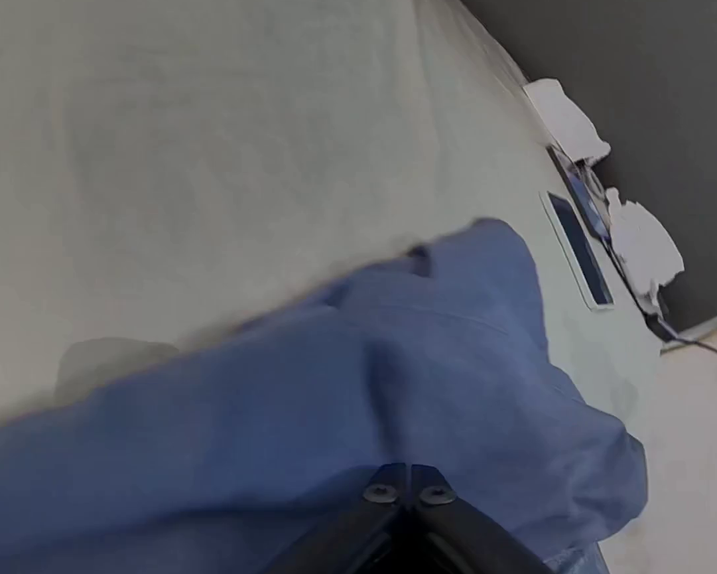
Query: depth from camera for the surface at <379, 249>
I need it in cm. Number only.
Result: 21.3
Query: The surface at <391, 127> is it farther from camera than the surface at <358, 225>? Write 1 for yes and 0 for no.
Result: 1
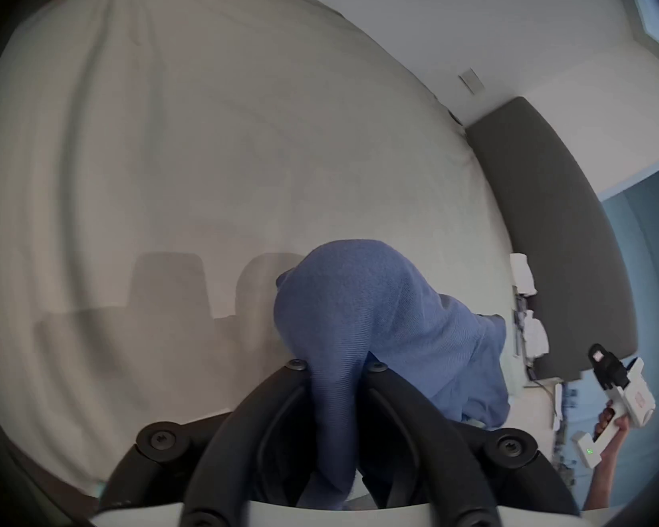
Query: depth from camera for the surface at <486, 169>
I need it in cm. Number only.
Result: 97.8
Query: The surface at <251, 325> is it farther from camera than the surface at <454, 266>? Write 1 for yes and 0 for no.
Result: 0
